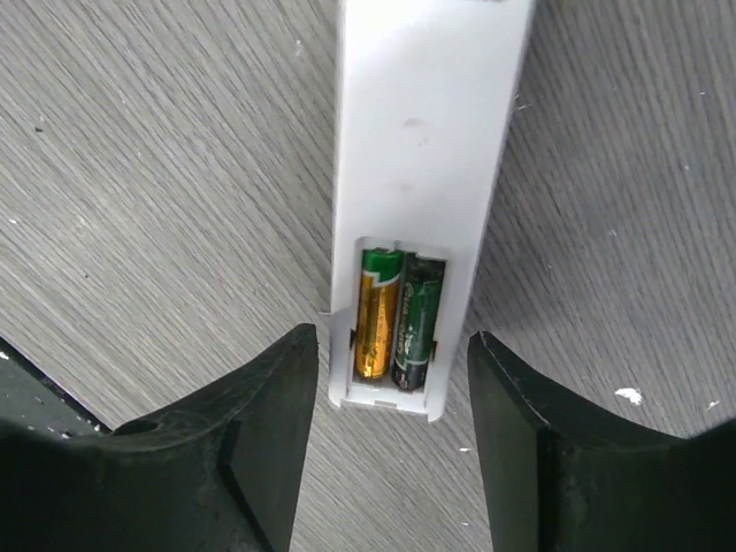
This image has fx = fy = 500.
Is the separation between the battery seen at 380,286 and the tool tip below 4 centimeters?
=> yes
